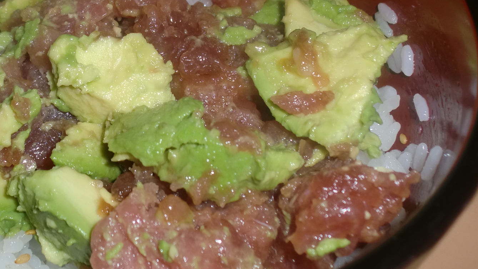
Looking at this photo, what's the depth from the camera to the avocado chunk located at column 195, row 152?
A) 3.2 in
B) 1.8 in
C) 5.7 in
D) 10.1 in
C
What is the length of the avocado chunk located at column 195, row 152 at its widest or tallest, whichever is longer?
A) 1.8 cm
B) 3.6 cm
B
